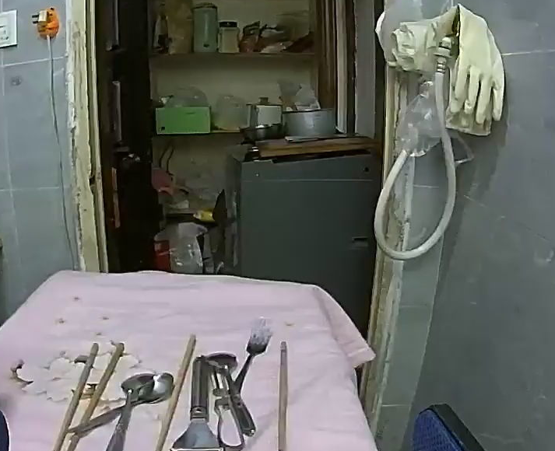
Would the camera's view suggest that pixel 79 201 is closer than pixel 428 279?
Yes

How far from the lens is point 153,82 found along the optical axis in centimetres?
224.4

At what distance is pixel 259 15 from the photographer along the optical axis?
7.292ft

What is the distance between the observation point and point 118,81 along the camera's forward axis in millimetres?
1756

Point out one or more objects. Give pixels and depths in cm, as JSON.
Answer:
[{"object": "metal peeler", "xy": [198, 408], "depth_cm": 47.6}, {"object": "fork", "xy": [256, 342], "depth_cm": 61.6}]

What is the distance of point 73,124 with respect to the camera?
38.73 inches

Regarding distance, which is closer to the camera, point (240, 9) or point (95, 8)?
point (95, 8)

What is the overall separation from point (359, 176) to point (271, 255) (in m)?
0.365

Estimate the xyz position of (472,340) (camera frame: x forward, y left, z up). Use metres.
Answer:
(0.916, -0.411, -0.227)

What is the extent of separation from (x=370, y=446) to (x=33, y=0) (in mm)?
1069

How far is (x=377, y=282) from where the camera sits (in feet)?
3.863

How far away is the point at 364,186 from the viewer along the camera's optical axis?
1.467m

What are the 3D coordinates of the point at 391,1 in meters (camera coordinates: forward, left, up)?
(0.944, -0.261, 0.488)

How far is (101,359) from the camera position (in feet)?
1.815

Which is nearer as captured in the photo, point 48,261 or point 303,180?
point 48,261

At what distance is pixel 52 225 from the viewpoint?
103.0 cm

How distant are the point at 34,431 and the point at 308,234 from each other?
1.126m

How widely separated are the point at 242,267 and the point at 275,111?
3.366 ft
